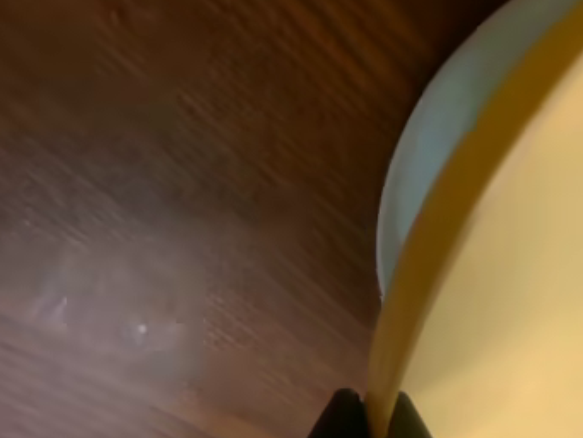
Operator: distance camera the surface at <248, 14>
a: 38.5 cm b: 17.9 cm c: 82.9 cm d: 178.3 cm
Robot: b
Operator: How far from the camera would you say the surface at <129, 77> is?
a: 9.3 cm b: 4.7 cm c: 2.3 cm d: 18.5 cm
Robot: d
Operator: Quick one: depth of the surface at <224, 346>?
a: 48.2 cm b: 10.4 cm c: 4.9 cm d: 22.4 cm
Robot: d
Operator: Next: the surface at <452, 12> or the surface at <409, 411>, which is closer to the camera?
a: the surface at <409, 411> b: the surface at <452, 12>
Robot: a
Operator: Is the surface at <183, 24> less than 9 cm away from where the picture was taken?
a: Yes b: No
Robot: b
